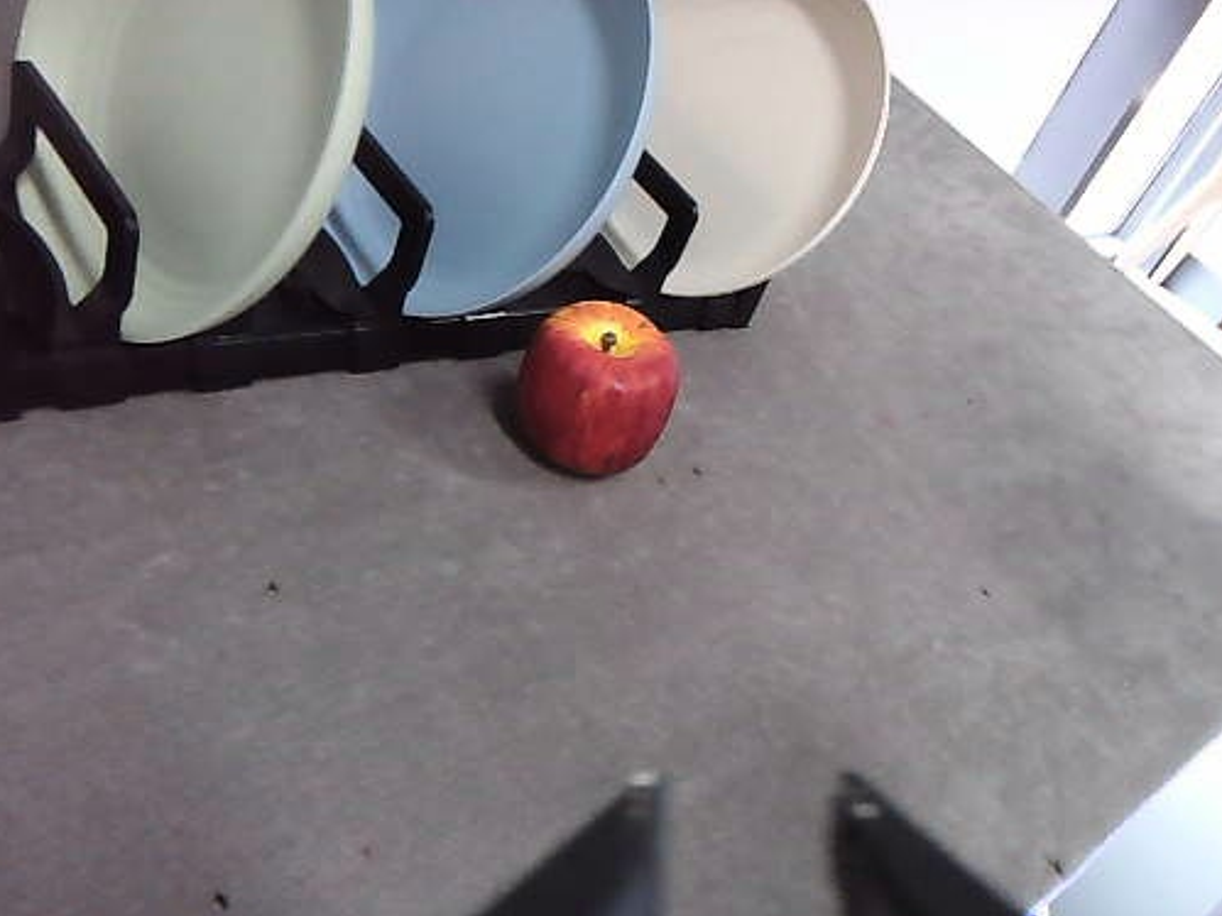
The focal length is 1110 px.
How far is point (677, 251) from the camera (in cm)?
58.7
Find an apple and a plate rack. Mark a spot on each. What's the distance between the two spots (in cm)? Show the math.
Apple: pixel (598, 371), depth: about 46.8 cm
Plate rack: pixel (33, 351), depth: about 40.6 cm
Offset in the image plane: about 19.7 cm
Depth offset = 46.8 - 40.6 = 6.2 cm
Straight-line distance = sqrt(offset in the image plane^2 + depth offset^2) = sqrt(19.7^2 + 6.2^2) = 20.7 cm
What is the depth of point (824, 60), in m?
0.605
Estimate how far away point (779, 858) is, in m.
0.414
